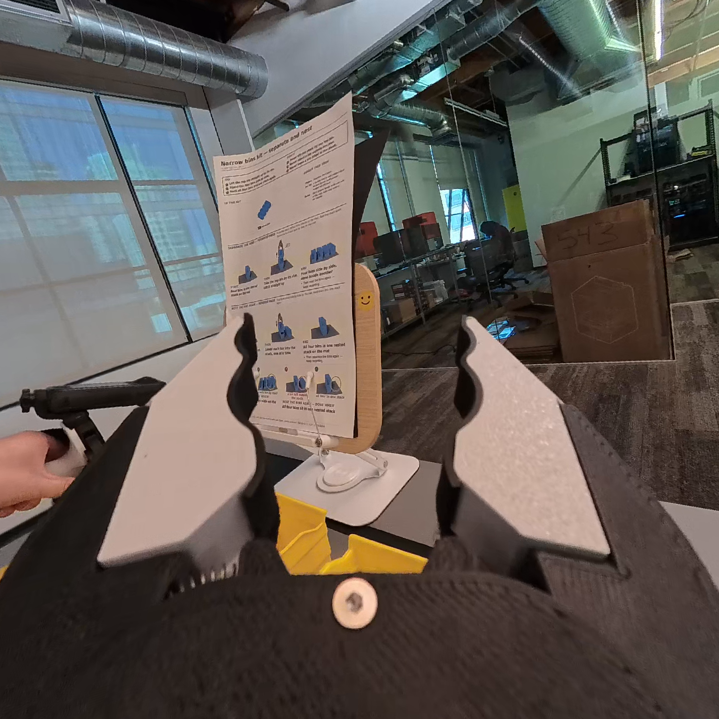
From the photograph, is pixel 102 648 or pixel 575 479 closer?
pixel 102 648

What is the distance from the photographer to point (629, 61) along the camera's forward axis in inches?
176.56

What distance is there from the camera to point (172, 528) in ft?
0.21

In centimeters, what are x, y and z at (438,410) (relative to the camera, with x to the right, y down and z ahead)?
(51.5, 31.8, 245.9)

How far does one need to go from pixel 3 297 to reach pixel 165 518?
10.812 feet

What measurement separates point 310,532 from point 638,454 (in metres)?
1.69

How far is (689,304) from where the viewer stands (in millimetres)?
3037

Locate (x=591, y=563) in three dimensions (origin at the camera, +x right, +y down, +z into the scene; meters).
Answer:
(0.036, 0.031, 0.060)

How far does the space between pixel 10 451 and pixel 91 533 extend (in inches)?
16.06

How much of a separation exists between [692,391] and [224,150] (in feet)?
13.10

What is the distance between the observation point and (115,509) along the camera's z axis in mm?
68

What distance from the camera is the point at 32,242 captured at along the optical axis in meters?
2.53

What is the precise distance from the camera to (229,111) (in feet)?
10.74

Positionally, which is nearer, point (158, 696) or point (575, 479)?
point (158, 696)

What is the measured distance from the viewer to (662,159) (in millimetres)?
4616

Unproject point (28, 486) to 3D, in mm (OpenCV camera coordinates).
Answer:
(-306, 115, 354)

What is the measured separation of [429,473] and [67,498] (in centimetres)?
56.2

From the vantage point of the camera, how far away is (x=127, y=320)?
2.96 meters

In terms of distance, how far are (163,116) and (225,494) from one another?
417.4cm

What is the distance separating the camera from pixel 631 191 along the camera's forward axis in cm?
480.1
